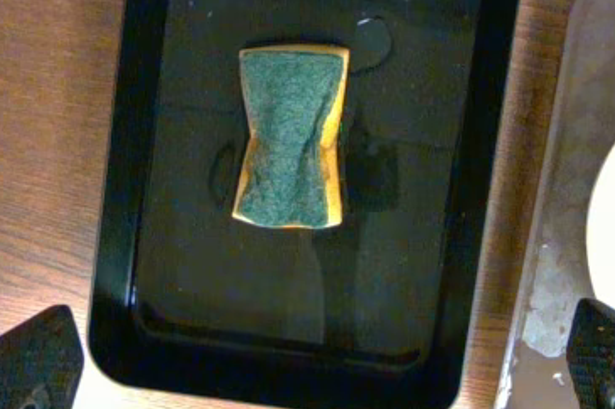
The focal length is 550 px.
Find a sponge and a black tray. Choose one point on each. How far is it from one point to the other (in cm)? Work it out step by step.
Sponge: at (290, 138), depth ≈ 27.4 cm
Black tray: at (133, 172), depth ≈ 29.4 cm
Gap across the image ≈ 8.8 cm
Depth gap = 29.4 − 27.4 = 2.0 cm
Total distance = √(gap across the image² + depth gap²) = √(8.8² + 2.0²) = 9.0 cm
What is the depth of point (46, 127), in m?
0.311
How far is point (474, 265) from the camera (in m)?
0.280
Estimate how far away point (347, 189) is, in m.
0.306
